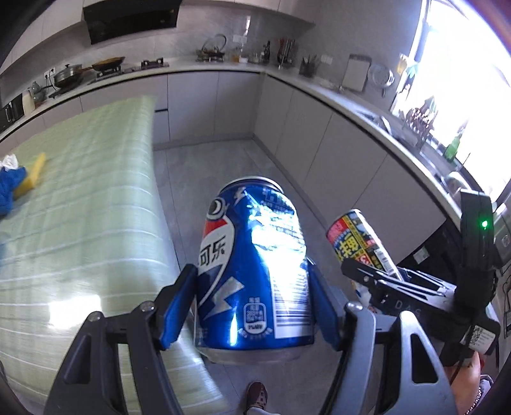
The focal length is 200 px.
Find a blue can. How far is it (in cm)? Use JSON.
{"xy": [252, 307], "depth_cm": 7.8}
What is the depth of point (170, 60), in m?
1.332
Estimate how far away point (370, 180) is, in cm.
87.3
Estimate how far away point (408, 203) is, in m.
0.692
